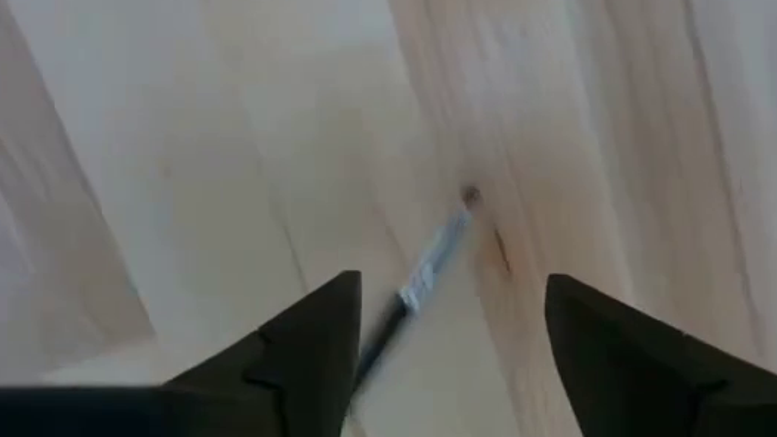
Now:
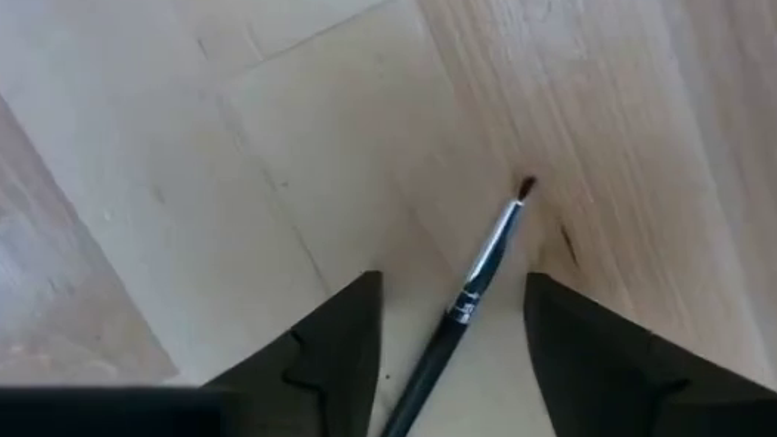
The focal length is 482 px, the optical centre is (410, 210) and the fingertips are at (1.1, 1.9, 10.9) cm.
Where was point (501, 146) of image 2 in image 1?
[452, 157]
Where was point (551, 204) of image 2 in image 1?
[489, 211]
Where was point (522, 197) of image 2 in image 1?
[467, 204]
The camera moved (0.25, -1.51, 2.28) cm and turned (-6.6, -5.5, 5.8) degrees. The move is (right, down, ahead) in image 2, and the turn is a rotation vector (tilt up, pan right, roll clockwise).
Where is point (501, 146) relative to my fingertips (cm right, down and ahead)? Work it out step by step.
Match in image 1: (452, 157)
Lens distortion: small
Without the rotation = (452, 157) rotated by (6.6, 5.5, -5.8) degrees = (492, 92)
Parallax in y = 92 − 146 = -54 px
Pixels from centre = 92 − 210 = -118 px
Depth = (focal length × move down − pixels from centre × move ahead) / parallax = (482 × (-1.51) − (-118) × 2.28) / (-54) = (-727.82 − (-269.04)) / (-54) = -458.78 / (-54) = 8.5 cm
Right of the camera = (x − centre x) × depth / focal length = (501 − 410) × 8.5 / 482 = 1.6 cm
Down from the camera = (y − centre y) × depth / focal length = (146 − 210) × 8.5 / 482 = -1.1 cm
From the fingertips = (right, down, depth) − fingertips = (1.6, -1.1, 8.5) − (1.1, 1.9, 10.9) = (0.5, -3.0, -2.4) cm
Would the fingertips close on that exact spot? no
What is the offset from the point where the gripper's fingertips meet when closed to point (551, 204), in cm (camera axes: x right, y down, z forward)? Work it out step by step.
Match in image 1: (489, 211)
Lens distortion: small
Without the rotation = (489, 211) rotated by (6.6, 5.5, -5.8) degrees = (535, 144)
Parallax in y = 144 − 204 = -60 px
Pixels from centre = 144 − 210 = -66 px
Depth = (focal length × move down − pixels from centre × move ahead) / parallax = (482 × (-1.51) − (-66) × 2.28) / (-60) = (-727.82 − (-150.48)) / (-60) = -577.34 / (-60) = 9.6 cm
Right of the camera = (x − centre x) × depth / focal length = (551 − 410) × 9.6 / 482 = 2.8 cm
Down from the camera = (y − centre y) × depth / focal length = (204 − 210) × 9.6 / 482 = -0.1 cm
From the fingertips = (right, down, depth) − fingertips = (2.8, -0.1, 9.6) − (1.1, 1.9, 10.9) = (1.7, -2.0, -1.3) cm
Would the fingertips close on that exact spot? no
